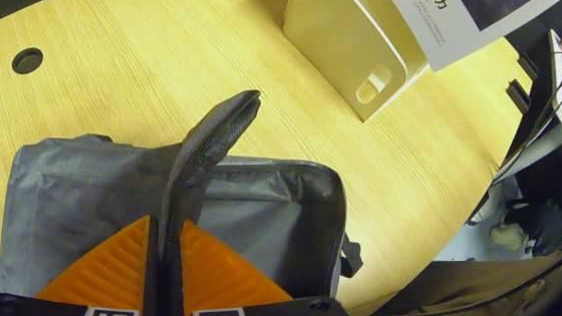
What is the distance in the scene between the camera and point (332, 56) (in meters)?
0.483

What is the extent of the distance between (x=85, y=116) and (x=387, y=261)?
0.531m

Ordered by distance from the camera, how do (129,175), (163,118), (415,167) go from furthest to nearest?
(415,167) → (163,118) → (129,175)

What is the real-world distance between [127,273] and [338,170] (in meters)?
0.420

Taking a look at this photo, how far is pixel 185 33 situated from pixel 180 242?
1.531 feet

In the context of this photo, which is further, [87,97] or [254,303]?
[87,97]

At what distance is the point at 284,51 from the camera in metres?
0.529

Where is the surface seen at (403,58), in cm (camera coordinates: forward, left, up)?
(47.6, -21.1, 16.0)

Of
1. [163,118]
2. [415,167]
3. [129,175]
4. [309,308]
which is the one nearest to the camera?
[309,308]

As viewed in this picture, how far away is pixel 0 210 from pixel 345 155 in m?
0.516

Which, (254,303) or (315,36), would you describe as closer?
(254,303)

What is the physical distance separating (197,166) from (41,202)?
293 mm

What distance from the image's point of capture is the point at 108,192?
1.107 ft

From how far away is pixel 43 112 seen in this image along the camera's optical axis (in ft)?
1.219

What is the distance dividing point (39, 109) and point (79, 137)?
94 mm

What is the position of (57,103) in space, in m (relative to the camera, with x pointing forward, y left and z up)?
(0.382, 0.326, 0.082)

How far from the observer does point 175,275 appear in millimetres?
102

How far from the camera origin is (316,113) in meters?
0.509

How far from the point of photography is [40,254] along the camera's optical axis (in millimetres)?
285

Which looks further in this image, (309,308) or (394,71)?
(394,71)

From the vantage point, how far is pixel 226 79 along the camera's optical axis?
18.87 inches

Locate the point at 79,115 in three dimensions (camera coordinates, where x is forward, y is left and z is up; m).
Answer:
(0.390, 0.286, 0.062)

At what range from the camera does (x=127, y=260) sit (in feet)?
0.340
